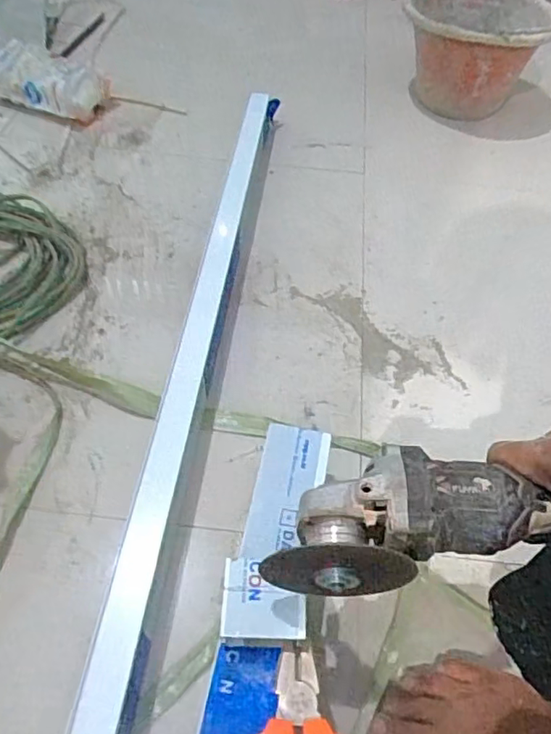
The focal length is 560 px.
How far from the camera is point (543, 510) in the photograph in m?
0.381

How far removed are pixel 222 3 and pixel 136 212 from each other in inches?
31.69

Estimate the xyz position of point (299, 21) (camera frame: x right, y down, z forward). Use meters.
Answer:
(0.057, -0.837, 1.307)

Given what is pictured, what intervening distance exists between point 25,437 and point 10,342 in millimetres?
122

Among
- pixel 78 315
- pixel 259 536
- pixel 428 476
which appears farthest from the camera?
pixel 78 315

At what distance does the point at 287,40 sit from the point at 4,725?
4.732ft

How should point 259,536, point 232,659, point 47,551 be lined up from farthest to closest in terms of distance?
point 47,551, point 259,536, point 232,659

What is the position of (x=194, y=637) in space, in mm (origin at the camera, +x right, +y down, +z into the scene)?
(-68, 227, 482)

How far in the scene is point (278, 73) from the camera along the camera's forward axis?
1.426m

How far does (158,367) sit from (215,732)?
1.187 feet

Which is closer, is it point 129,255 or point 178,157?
point 129,255

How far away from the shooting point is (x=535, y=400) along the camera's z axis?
64.2 centimetres

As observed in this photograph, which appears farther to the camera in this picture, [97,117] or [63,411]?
[97,117]

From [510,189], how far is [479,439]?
49.2cm

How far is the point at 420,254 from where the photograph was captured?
2.593 ft

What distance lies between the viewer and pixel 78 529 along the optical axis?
0.537 meters

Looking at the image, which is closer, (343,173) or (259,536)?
(259,536)

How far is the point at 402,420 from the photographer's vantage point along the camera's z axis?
24.60 inches

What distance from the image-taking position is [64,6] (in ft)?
3.573

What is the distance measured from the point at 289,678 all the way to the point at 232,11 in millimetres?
1400

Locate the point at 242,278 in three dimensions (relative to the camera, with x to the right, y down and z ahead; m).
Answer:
(-0.044, -0.118, 0.734)

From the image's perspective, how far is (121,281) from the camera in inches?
28.20

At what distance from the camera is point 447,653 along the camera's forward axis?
0.488m
